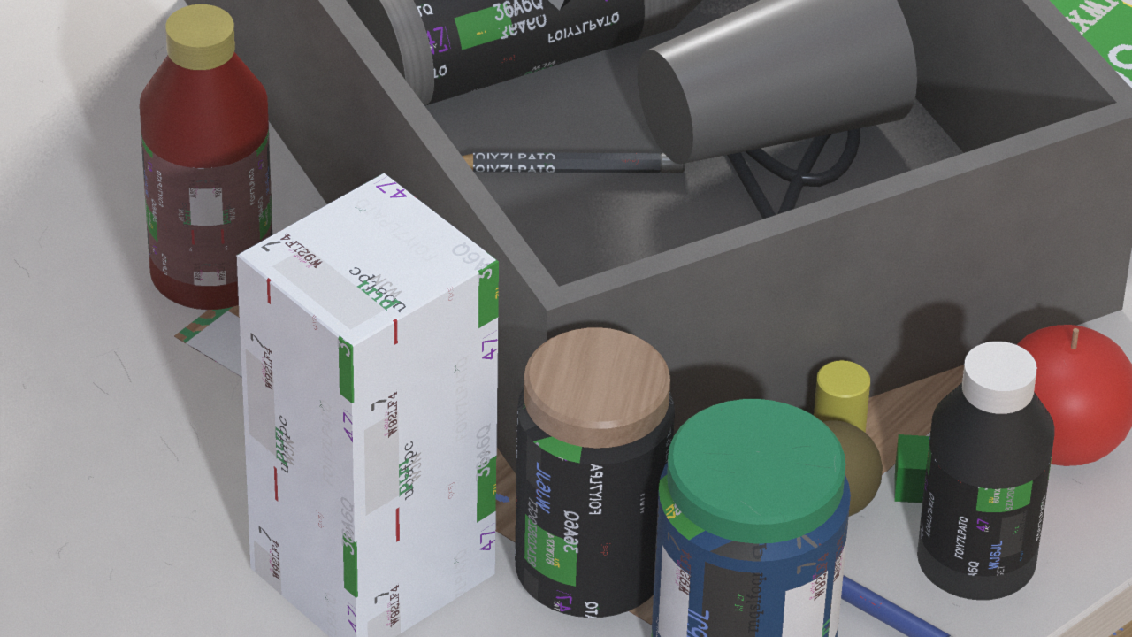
What's the distance to the pencil near (572, 162) from the camera position, in metres? Roughly is fine. Digits only. 2.0
How far is the spot at (244, 394) from where the picture was taken, in metres? Roughly is fine. Digits only. 1.7
Depth to the spot at (628, 357), please. (in metres) Roughly is fine. Digits only. 1.7
Guess how far the spot at (309, 573) is from the lens. (in metres) Roughly is fine. Digits only. 1.8
Is the bottle near (203, 161) nearer than 0.9m to the camera or not? Reply YES or NO. NO
The cup near (778, 76) — depth, in metres? Roughly is fine. Digits only. 2.0
Estimate how far from the lens the jar near (591, 471) is. (in metres) Roughly is fine. Digits only. 1.7
